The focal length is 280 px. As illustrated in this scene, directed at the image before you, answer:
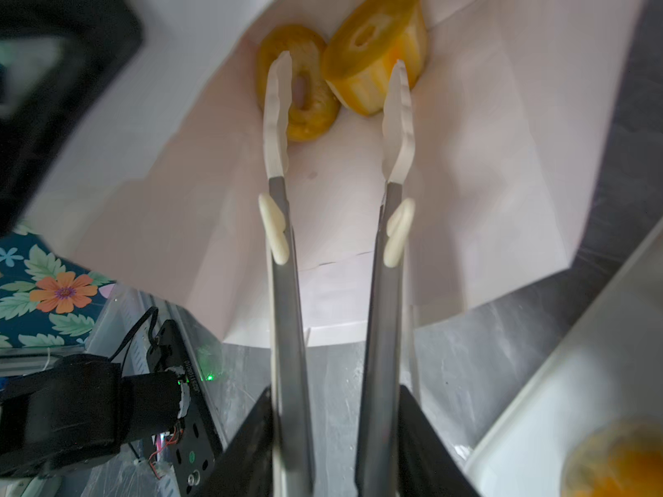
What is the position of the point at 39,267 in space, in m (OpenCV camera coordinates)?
(-0.505, 0.030, 0.487)

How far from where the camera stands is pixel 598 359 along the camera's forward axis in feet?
0.49

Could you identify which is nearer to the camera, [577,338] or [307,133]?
[577,338]

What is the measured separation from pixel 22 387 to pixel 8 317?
404 mm

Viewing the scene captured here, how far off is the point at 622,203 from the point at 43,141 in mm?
253

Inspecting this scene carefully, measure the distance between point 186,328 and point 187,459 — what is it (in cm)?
14.4

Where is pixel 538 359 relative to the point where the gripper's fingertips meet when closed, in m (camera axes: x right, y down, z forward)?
(0.124, 0.014, 0.072)

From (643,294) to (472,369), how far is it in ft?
0.32

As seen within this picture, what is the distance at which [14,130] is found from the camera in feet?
0.21

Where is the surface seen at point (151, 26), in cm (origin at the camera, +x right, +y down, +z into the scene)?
(-4.4, -5.1, 6.7)

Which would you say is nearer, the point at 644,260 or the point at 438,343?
the point at 644,260

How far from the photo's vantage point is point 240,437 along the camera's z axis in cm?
7.0

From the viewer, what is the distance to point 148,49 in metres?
0.07

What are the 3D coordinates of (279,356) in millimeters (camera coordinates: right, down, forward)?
(-15, 30, 84)

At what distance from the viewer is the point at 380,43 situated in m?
0.18

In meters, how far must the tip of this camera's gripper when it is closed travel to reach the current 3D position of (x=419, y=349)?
0.13

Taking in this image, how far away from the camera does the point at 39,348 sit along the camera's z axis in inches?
21.94

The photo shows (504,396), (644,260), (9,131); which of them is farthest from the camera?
(504,396)

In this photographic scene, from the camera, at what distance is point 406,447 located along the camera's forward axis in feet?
0.24

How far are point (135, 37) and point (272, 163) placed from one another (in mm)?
55

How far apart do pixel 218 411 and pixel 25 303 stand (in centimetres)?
46.0

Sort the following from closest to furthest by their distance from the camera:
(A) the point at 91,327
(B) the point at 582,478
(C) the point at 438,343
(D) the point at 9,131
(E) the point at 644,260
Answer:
(D) the point at 9,131 → (B) the point at 582,478 → (E) the point at 644,260 → (C) the point at 438,343 → (A) the point at 91,327

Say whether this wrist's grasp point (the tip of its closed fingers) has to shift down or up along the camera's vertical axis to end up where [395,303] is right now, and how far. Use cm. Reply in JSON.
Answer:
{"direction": "up", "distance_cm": 3.1}

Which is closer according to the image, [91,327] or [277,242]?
[277,242]

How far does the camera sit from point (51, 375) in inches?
9.91

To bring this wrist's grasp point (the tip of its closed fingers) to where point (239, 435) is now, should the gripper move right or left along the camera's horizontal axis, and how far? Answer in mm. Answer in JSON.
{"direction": "left", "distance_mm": 23}

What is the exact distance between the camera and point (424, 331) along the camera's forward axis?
20.9 cm
